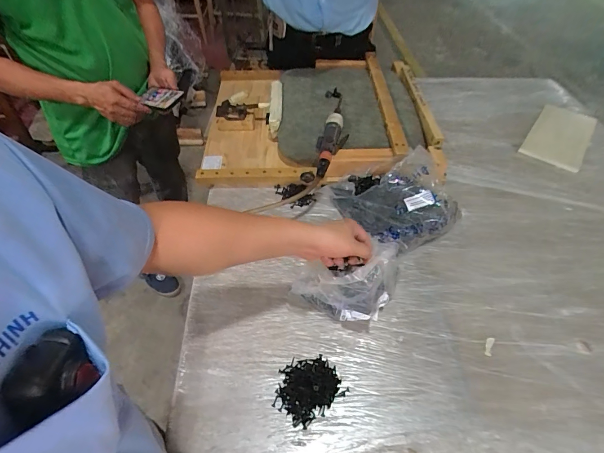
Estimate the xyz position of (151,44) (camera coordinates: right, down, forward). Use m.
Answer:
(-0.439, -0.531, 1.007)

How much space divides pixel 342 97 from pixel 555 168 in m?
0.60

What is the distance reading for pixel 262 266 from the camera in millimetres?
719

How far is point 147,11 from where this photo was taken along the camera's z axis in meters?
0.98

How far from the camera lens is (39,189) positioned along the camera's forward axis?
22.4 centimetres

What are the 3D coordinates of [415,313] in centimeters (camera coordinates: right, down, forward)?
(21.3, 16.3, 64.9)

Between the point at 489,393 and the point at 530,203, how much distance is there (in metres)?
0.50

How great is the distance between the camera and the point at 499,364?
584 millimetres

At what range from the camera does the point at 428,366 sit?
586 mm

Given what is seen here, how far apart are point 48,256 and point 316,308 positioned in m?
0.49

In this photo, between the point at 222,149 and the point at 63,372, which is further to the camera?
the point at 222,149

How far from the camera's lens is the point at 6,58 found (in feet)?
2.59

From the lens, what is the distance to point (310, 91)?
1016 millimetres

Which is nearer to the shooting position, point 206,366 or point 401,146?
point 206,366

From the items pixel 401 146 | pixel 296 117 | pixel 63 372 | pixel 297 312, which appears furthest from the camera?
pixel 296 117

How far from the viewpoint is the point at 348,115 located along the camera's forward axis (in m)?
0.92

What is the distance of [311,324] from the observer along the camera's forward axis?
25.02 inches

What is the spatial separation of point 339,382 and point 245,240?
294mm

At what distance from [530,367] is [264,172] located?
66.7 centimetres

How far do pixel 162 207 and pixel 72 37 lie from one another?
0.68 m

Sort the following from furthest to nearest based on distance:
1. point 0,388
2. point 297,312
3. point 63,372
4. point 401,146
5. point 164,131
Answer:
1. point 164,131
2. point 401,146
3. point 297,312
4. point 63,372
5. point 0,388

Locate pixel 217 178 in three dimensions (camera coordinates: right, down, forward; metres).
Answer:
(-0.212, -0.121, 0.864)

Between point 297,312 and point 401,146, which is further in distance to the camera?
point 401,146
